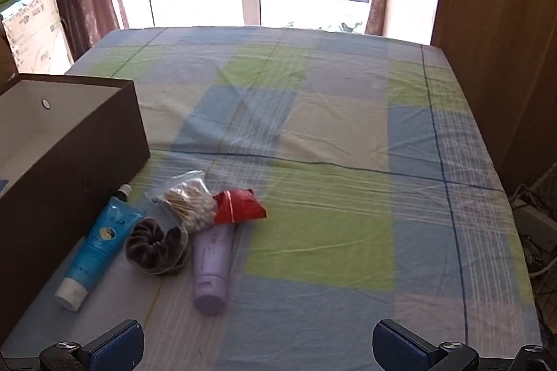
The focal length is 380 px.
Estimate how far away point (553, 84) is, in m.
0.656
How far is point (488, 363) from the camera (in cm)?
8.0
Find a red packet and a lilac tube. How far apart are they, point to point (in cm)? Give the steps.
Red packet: at (237, 206), depth: about 37.9 cm
Lilac tube: at (212, 242), depth: about 36.6 cm
Offset in the image plane: about 4.3 cm
Depth offset = 37.9 - 36.6 = 1.3 cm
Distance = sqrt(offset in the image plane^2 + depth offset^2) = sqrt(4.3^2 + 1.3^2) = 4.5 cm
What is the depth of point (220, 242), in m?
0.367
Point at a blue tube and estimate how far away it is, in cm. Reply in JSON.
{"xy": [118, 218], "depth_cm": 39.8}
